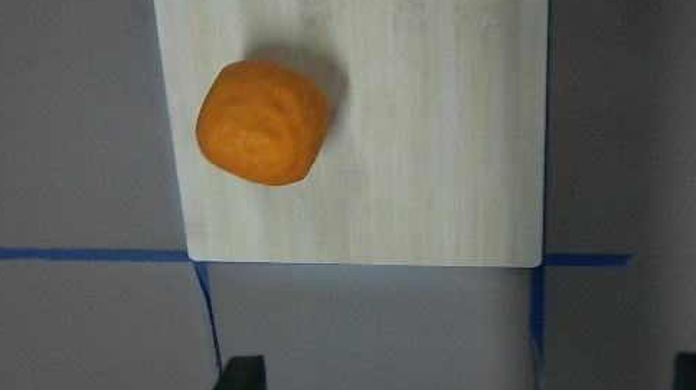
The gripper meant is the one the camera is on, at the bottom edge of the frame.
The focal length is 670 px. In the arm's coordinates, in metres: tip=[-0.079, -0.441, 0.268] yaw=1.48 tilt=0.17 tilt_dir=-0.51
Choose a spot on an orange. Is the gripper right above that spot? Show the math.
Orange: pixel (264, 121)
Going straight down, the gripper lands at: (463, 107)
Gap right in the picture ≈ -0.106 m
Gap up in the picture ≈ 0.009 m (measured in the arm's xy plane; from this camera angle, the point appears below the landing spot)
Picture right, in the arm's axes = (cos(yaw), sin(yaw)) = (cos(1.48), sin(1.48)) = (0.091, 0.996)
Picture up, in the arm's axes = (-sin(yaw), cos(yaw)) = (-0.996, 0.091)
Move = gap right × picture right + gap up × picture up = -0.106 × (0.091, 0.996) + 0.009 × (-0.996, 0.091) = (-0.019, -0.105) m
New position = tip + move = (-0.079, -0.441) + (-0.019, -0.105) = (-0.098, -0.546) m
Length of the move = √((-0.019)² + (-0.105)²) = 0.107 m
Lined up (within 0.02 m)? 0.107 ≥ 0.02, so no
